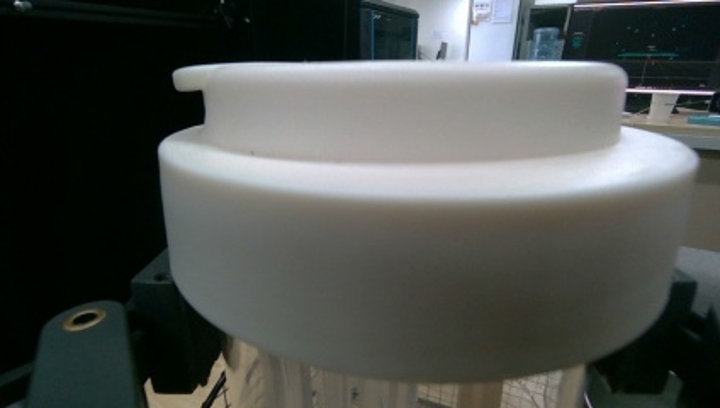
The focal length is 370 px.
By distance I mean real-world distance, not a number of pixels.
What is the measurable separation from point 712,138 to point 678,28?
0.563 m

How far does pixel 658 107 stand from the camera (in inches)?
51.06

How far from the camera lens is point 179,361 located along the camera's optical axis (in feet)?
0.272

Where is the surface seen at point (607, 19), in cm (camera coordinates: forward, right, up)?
(149.6, 101.3, 75.2)

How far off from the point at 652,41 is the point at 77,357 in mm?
1964

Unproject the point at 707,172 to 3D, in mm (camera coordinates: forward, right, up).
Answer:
(1189, 1128, 101)

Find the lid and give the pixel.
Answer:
[425, 247]

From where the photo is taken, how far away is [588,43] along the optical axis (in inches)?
61.10

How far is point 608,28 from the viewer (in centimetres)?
150.4

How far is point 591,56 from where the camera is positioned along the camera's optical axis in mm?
1562

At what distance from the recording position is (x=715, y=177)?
118.5 cm

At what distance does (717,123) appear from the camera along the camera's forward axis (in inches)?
47.65

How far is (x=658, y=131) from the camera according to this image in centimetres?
120.8

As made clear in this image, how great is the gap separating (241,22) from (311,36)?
8.52 inches
